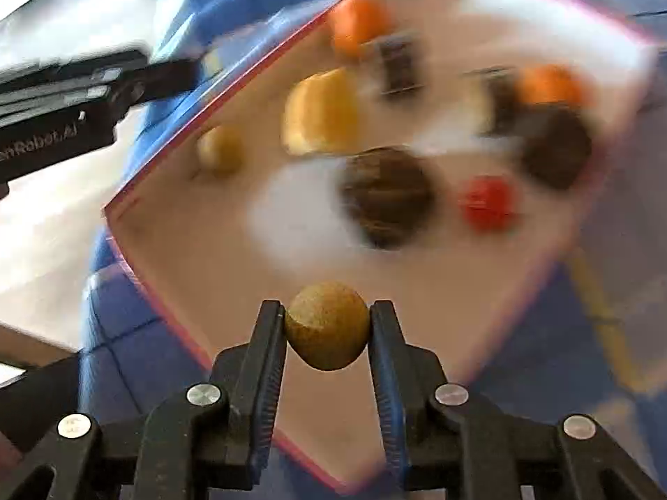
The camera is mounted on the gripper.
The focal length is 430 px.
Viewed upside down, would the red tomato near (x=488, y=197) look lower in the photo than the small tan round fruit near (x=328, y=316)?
yes
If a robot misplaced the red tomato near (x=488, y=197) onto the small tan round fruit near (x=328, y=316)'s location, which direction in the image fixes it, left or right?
right
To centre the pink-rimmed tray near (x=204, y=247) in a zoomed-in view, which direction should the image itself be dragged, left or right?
right
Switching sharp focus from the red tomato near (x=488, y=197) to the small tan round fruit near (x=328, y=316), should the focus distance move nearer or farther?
nearer
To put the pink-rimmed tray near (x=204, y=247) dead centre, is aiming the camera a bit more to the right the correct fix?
no
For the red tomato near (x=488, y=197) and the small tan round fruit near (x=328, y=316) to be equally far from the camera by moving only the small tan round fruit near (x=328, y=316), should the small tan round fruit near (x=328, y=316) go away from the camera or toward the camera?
away from the camera
